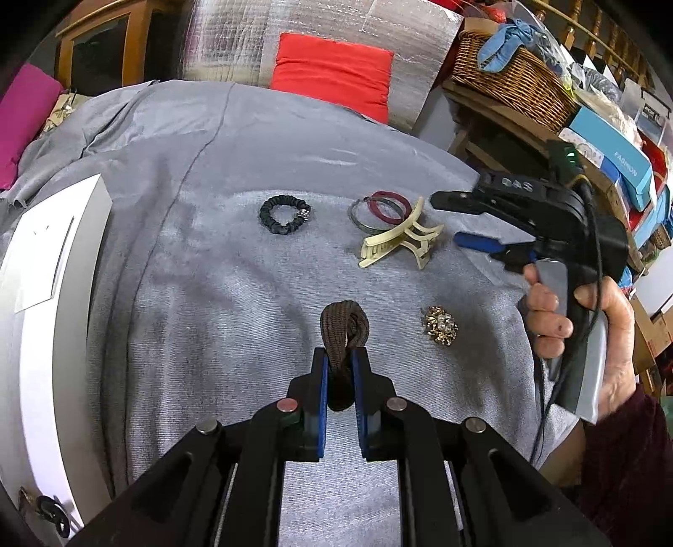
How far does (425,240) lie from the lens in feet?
0.812

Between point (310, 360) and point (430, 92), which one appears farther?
point (430, 92)

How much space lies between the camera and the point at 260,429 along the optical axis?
0.216 feet

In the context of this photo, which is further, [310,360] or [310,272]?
[310,272]

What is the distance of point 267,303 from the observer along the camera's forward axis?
0.191 m

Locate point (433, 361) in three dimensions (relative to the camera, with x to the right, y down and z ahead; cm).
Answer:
(7.9, 5.9, 19.6)

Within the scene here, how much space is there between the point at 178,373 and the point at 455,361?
214 mm

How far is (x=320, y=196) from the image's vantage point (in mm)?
292

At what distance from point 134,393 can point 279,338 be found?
11.3cm

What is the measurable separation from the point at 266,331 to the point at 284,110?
1.871ft

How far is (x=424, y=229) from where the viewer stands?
25.2 cm

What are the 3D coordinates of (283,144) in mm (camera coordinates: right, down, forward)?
(-90, -245, 385)

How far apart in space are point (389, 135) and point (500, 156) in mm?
642

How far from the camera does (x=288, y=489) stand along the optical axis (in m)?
0.121

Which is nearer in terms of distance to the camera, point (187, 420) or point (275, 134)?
point (187, 420)

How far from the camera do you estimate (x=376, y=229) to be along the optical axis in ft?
0.907

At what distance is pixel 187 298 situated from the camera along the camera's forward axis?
17.3 centimetres

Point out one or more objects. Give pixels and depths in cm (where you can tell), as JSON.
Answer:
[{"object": "grey cloth", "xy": [210, 274], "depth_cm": 19.5}, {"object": "gold brooch", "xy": [440, 325], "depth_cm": 20.8}, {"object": "black scrunchie", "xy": [285, 214], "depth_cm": 26.3}, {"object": "brown hair tie", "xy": [343, 332]}]
